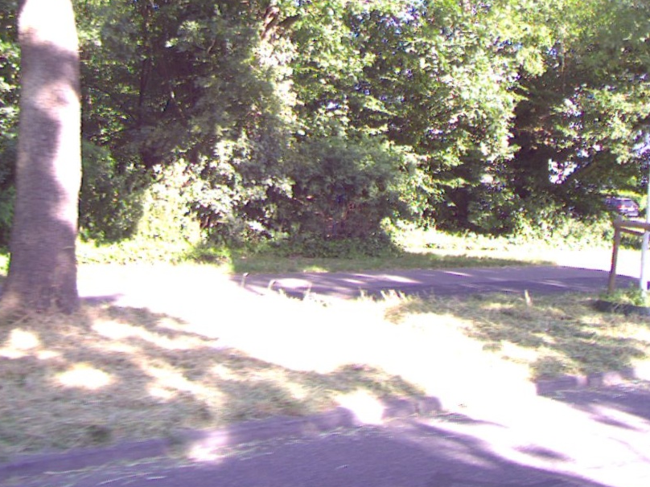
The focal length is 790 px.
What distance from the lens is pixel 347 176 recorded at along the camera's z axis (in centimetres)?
1662

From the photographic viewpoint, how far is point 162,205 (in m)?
14.8

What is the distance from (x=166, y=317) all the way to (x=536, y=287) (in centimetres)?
567

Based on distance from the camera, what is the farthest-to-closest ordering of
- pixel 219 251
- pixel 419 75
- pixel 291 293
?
pixel 419 75 → pixel 219 251 → pixel 291 293

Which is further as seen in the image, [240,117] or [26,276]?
[240,117]

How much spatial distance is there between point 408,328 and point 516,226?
14.3m

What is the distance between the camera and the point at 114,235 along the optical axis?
13.9 meters

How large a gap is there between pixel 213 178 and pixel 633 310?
8653mm

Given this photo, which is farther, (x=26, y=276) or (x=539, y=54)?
(x=539, y=54)

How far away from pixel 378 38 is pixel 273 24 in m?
6.84

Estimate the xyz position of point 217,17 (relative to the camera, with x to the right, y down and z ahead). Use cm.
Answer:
(-215, -434, 1545)

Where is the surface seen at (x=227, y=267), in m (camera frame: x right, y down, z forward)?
(-1.47, 0.34, 11.73)

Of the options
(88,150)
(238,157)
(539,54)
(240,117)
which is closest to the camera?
(238,157)

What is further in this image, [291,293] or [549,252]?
[549,252]

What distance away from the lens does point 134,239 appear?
14.0 metres

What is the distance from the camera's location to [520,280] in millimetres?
12213

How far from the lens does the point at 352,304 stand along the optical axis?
8668mm

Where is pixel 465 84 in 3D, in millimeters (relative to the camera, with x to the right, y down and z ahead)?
(2810, -3120, 16445)

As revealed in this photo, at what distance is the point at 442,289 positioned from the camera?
34.4 ft

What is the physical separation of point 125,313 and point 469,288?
492cm

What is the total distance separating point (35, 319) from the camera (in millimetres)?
6791

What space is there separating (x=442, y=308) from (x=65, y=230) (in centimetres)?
406

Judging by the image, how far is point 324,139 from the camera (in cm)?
1649
